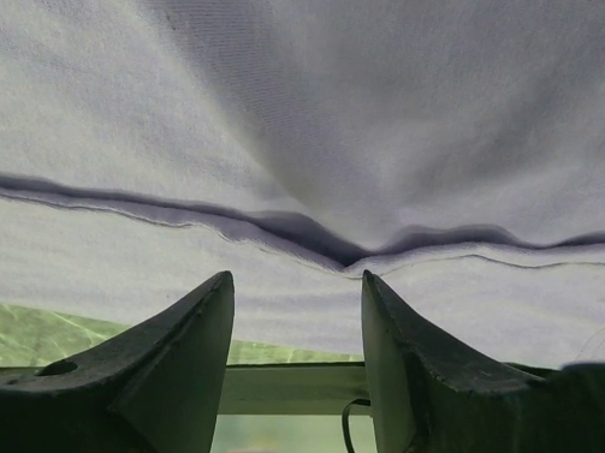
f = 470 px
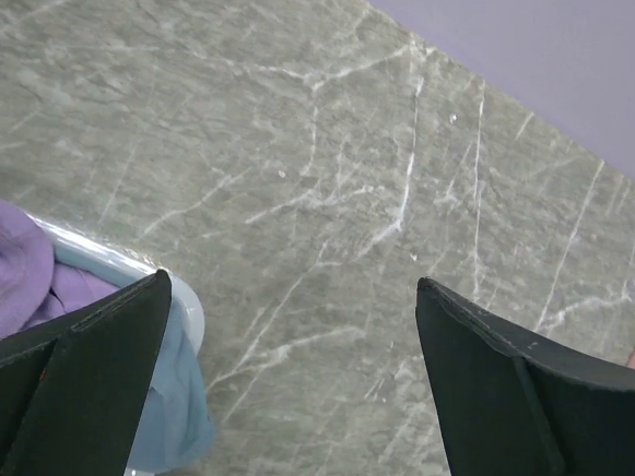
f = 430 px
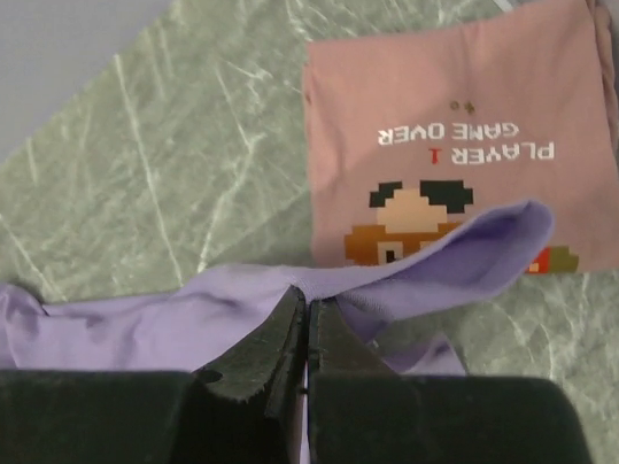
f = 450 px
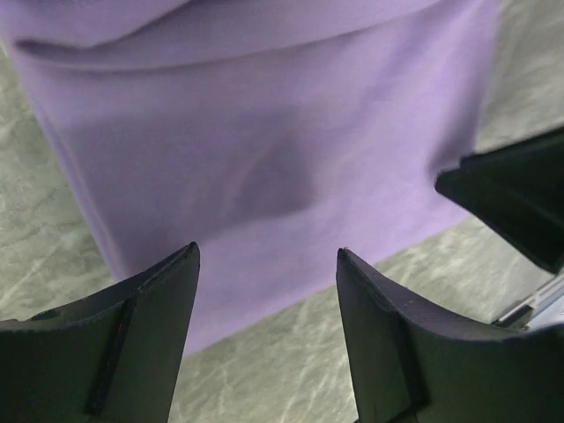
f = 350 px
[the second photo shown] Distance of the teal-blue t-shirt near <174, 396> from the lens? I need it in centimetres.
24.9 cm
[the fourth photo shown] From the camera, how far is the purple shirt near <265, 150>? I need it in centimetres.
16.5 cm
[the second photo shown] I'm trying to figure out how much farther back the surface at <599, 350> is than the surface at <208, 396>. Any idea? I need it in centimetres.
19.8 cm
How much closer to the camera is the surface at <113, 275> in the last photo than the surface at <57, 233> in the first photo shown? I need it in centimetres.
3.8 cm
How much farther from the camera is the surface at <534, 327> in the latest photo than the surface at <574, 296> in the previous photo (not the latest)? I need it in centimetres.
25.9 cm
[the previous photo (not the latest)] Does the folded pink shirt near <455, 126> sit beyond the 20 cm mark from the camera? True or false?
True
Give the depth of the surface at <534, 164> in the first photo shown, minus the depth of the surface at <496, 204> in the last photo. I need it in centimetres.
-4.7 cm
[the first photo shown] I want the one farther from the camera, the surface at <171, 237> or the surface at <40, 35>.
The surface at <171, 237>
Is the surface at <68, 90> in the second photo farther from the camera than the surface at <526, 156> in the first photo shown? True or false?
True
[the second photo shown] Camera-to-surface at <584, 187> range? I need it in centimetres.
63.1 cm
